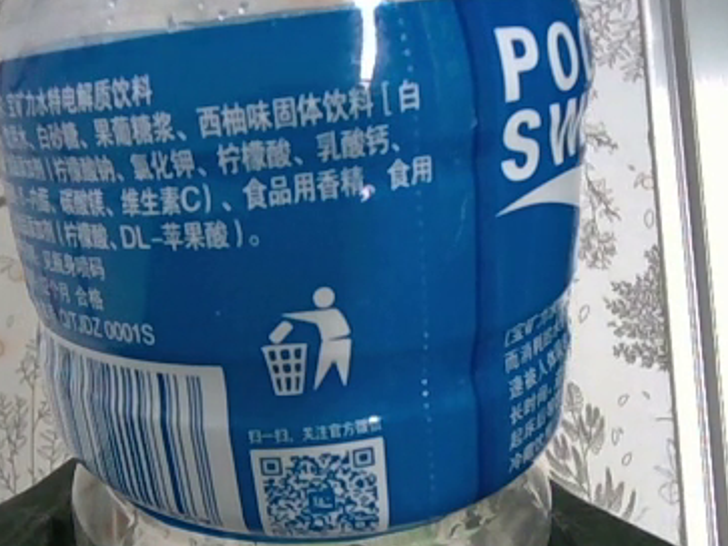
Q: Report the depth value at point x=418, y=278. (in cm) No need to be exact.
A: roughly 6 centimetres
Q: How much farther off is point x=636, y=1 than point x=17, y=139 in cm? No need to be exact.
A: roughly 32 centimetres
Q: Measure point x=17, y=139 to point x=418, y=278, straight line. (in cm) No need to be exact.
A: roughly 4 centimetres
